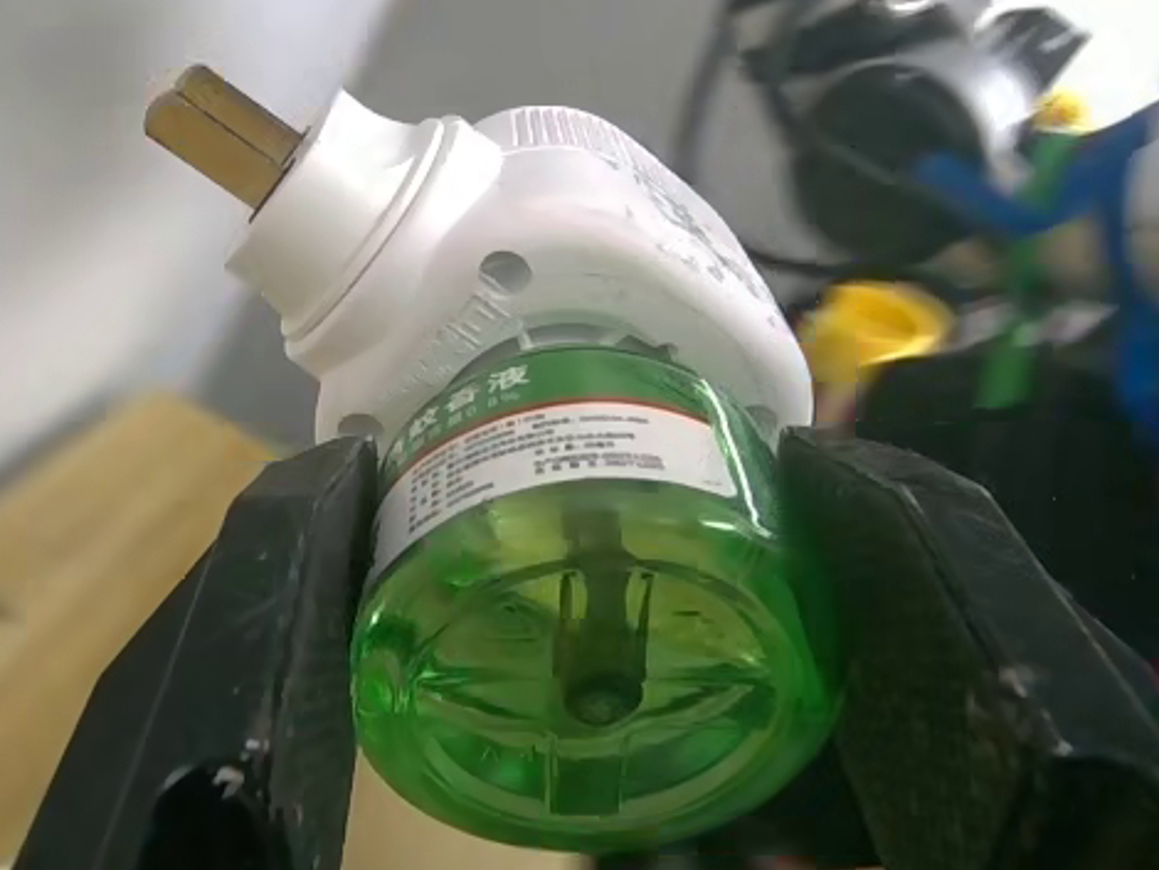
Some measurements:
### Planning a pinch grasp on the green liquid bottle: how wide is it?
Options: 4 cm | 6 cm | 10 cm
4 cm

